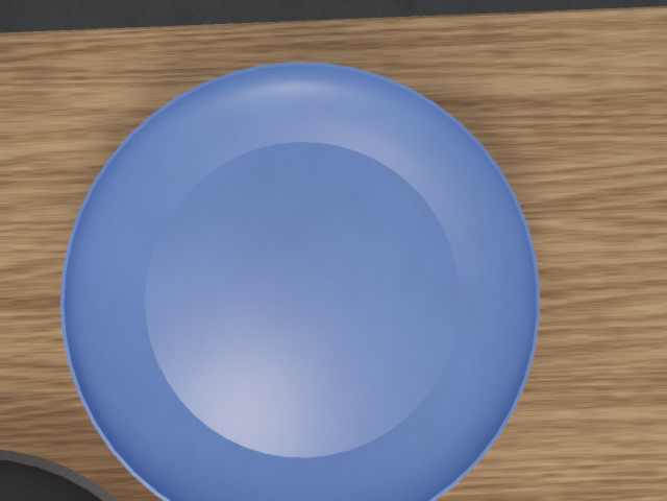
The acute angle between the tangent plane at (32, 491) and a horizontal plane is 32°.
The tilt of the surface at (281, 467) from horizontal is 20°.
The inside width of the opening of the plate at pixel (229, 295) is 8 inches.
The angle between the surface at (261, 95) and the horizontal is 33°.
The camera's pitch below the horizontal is 84°.
